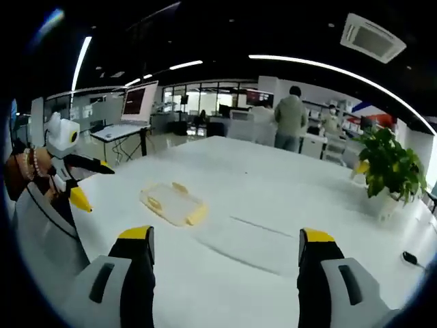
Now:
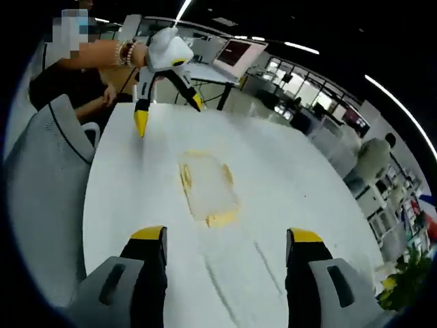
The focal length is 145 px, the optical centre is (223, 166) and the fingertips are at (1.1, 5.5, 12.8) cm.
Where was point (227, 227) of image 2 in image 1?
[205, 219]
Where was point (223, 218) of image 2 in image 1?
[197, 216]
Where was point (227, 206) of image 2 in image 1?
[192, 207]
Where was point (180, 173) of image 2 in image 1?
[146, 205]
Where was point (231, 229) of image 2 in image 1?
[208, 218]
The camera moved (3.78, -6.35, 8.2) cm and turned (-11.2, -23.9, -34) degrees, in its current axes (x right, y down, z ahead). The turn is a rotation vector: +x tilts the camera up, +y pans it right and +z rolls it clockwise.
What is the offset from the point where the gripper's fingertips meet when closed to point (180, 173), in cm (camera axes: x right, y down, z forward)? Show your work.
Same point in image 1: (146, 205)
Lens distortion: too large to triangulate
Estimated depth ≈ 30.9 cm
Right of the camera ≈ -9.5 cm
Down from the camera ≈ 1.6 cm
From the fingertips = (right, down, depth) - fingertips = (-9.5, 1.6, 30.9) - (1.1, 5.5, 12.8) = (-10.6, -3.9, 18.1) cm
Between the fingers? no
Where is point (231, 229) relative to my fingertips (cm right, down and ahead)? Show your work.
Same point in image 1: (208, 218)
Lens distortion: too large to triangulate
Estimated depth ≈ 26.0 cm
Right of the camera ≈ 1.4 cm
Down from the camera ≈ 12.3 cm
From the fingertips = (right, down, depth) - fingertips = (1.4, 12.3, 26.0) - (1.1, 5.5, 12.8) = (0.3, 6.8, 13.2) cm
Between the fingers? no
